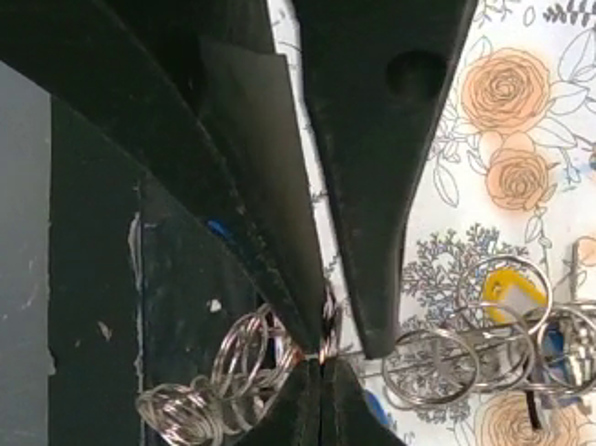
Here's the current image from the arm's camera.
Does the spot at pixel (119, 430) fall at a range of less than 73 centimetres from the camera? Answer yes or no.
Yes.
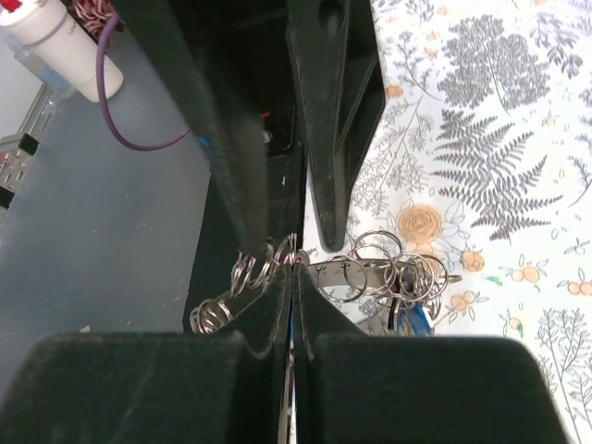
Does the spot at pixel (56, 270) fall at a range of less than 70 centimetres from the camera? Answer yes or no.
Yes.
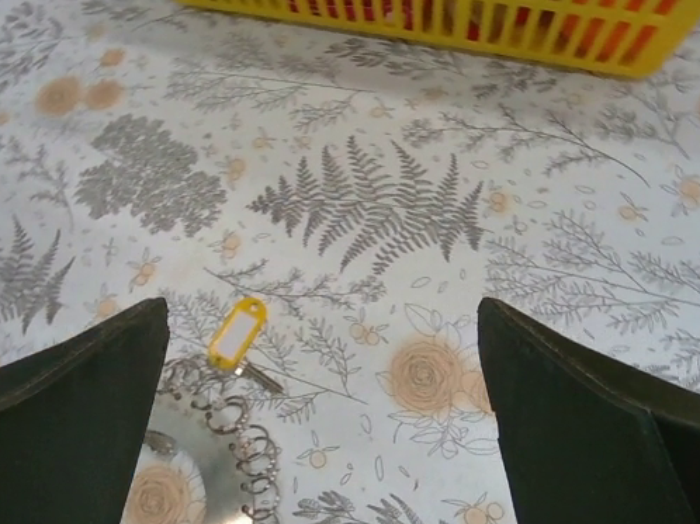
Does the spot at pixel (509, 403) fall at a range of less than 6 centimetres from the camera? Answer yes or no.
No.
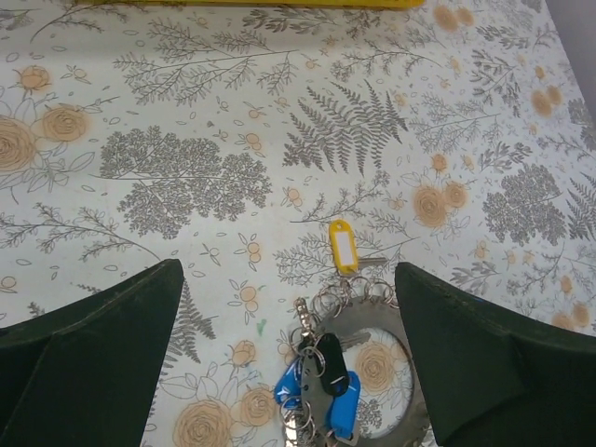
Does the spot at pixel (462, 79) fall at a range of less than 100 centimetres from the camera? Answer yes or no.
Yes.
